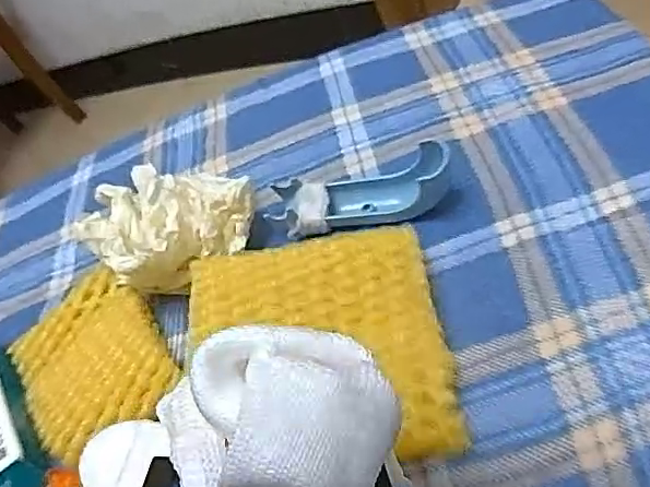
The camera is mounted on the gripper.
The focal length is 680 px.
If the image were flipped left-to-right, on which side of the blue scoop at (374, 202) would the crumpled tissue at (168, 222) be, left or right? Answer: right
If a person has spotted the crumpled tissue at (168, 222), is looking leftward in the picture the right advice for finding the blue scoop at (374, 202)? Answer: no
